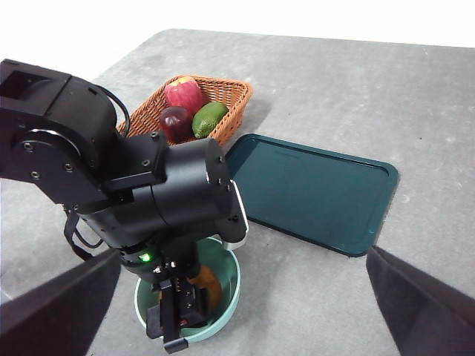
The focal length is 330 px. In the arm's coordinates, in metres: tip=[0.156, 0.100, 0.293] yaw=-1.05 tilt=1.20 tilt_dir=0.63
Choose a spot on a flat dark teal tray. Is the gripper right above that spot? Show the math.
Flat dark teal tray: pixel (312, 191)
Going straight down, the gripper lands: below the image
Error right in the image ≈ 0.038 m
Error up in the image ≈ 0.269 m
Image right, in the arm's axes = (cos(yaw), sin(yaw)) = (cos(-1.05), sin(-1.05)) = (0.498, -0.867)
Image up, in the arm's axes = (-sin(yaw), cos(yaw)) = (0.867, 0.498)
Move = error right × image right + error up × image up = 0.038 × (0.498, -0.867) + 0.269 × (0.867, 0.498) = (0.252, 0.101) m
Goal = tip + move = (0.156, 0.100) + (0.252, 0.101) = (0.408, 0.201) m
Distance to move = √(0.252² + 0.101²) = 0.271 m
Lined up (within 0.02 m)? 0.271 ≥ 0.02, so no
